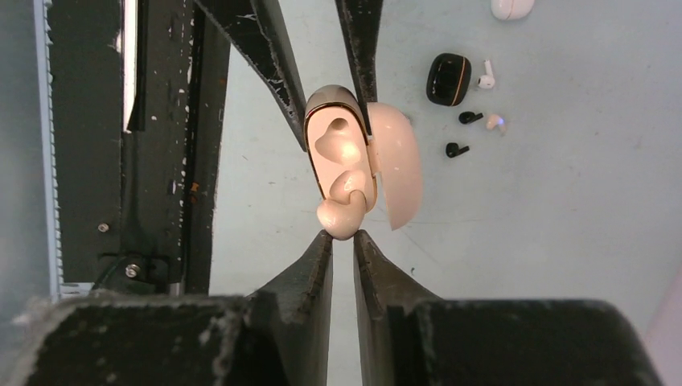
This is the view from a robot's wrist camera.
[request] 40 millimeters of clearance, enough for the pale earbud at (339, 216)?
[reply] Yep
